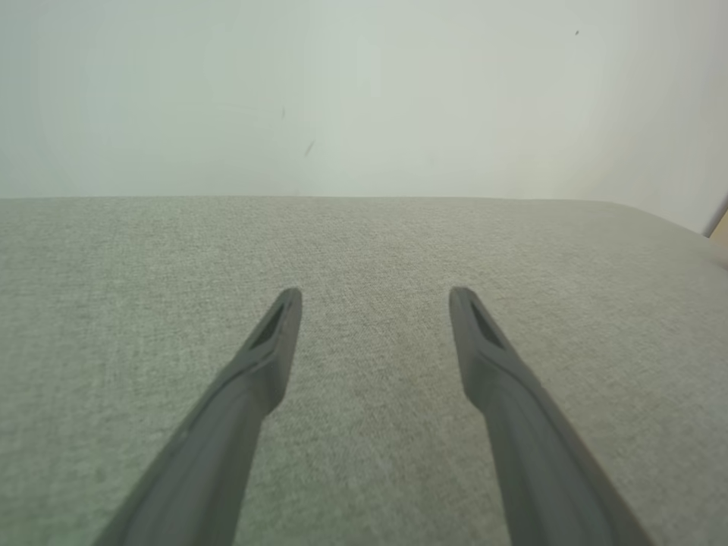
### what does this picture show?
two grey gripper fingers reach out over an empty greyish-green surface, with a pale wall behind it.

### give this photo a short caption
open gripper over a bare grey surface

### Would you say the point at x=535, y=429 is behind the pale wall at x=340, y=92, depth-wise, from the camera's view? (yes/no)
No

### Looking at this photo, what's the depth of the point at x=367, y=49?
16.6 inches

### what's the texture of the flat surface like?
it has a fine, speckled, fabric-like texture.

